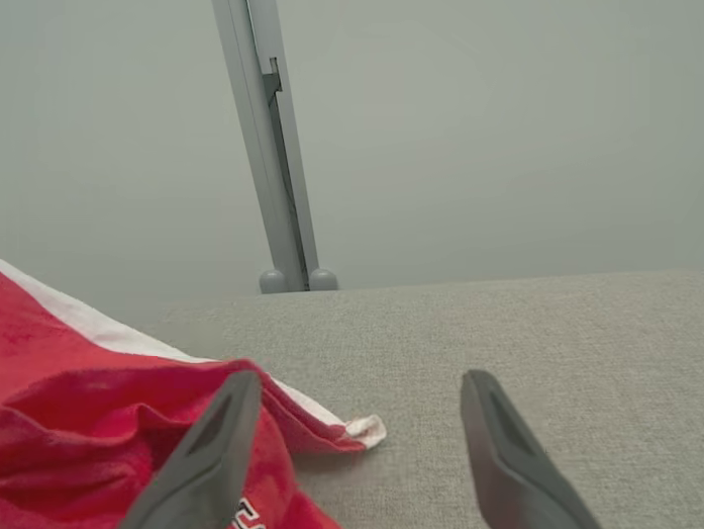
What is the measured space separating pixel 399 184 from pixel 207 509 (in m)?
0.59

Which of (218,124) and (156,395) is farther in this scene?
(218,124)

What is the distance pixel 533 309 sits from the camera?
12.75 inches

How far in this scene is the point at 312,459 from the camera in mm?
211

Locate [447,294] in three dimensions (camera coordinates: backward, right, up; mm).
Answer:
(-356, 68, -22)

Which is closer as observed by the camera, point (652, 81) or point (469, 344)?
point (469, 344)

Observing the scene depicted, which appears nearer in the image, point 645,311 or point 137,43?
point 645,311

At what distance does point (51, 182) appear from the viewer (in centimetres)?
69.2

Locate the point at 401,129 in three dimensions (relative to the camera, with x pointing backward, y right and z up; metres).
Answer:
(-0.618, 0.058, 0.156)

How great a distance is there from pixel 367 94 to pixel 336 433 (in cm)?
47.7

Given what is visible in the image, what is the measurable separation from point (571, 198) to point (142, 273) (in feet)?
1.96

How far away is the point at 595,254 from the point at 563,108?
0.19 metres

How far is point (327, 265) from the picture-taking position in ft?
2.32

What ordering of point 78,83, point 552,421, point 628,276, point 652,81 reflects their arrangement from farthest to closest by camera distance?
point 78,83 > point 652,81 > point 628,276 > point 552,421

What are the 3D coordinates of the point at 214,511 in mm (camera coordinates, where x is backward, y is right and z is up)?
(-75, -22, -39)

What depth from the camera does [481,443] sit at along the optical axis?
86 mm

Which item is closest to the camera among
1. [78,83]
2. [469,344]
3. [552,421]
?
[552,421]

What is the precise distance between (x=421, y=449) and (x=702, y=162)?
1.899 feet

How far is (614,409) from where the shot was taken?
0.736 feet

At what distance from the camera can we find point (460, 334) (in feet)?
0.98

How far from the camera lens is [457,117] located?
1.989ft

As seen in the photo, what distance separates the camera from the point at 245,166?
665 mm

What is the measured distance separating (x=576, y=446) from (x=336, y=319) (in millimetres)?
174
